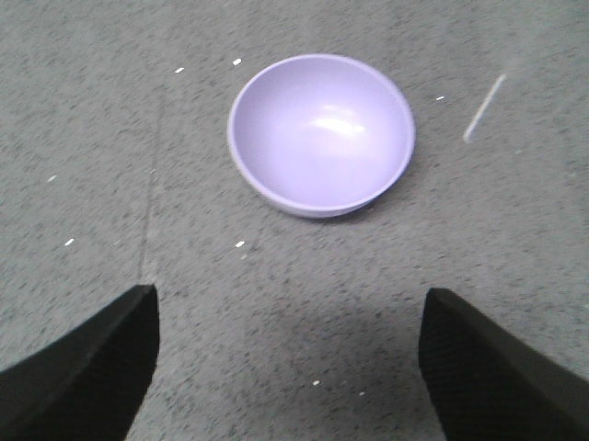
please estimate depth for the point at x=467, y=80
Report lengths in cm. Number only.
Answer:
42.6
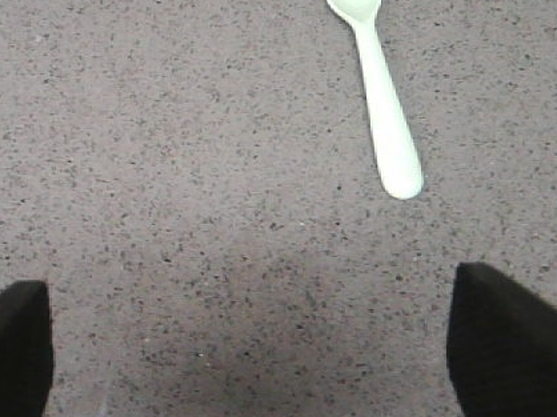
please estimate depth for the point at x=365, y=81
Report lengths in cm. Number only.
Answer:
35.8
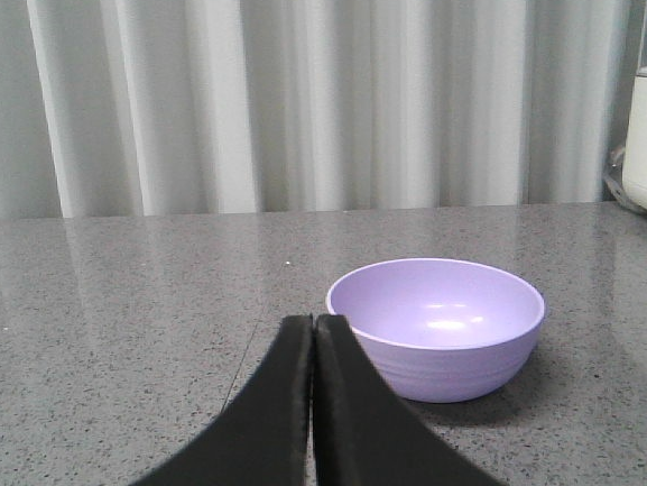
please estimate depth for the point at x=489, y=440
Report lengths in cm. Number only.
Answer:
31.2
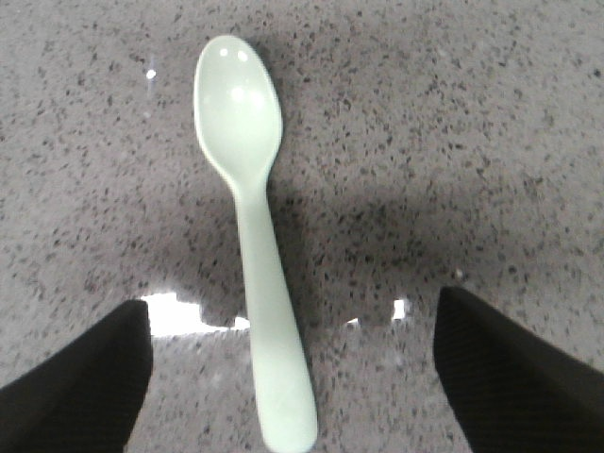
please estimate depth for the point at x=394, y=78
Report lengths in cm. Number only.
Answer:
18.3
